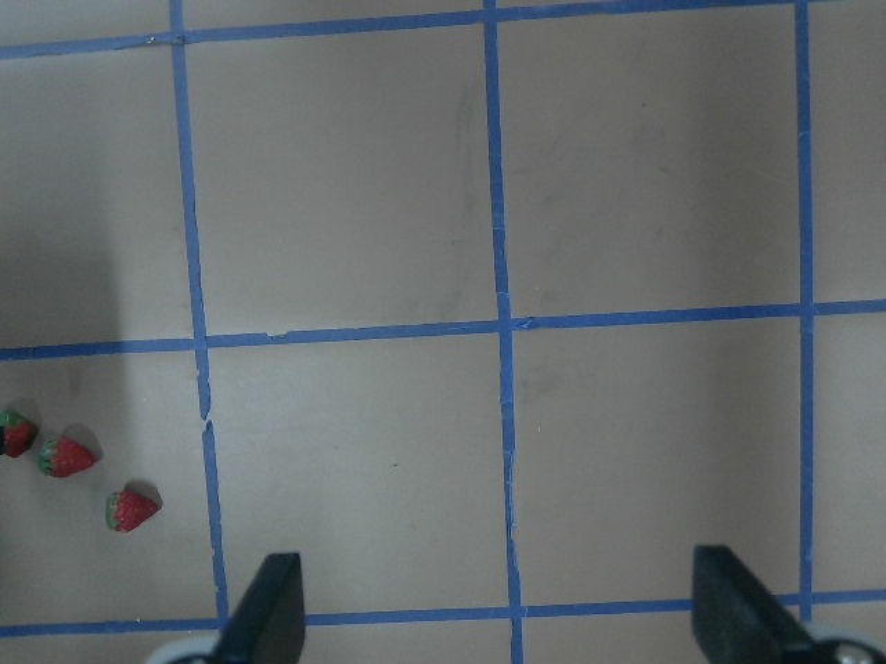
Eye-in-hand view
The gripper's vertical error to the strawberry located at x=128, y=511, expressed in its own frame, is 12 cm down.
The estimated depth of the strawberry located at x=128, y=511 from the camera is 51 cm.
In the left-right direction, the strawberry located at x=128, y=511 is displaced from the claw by 27 cm left.
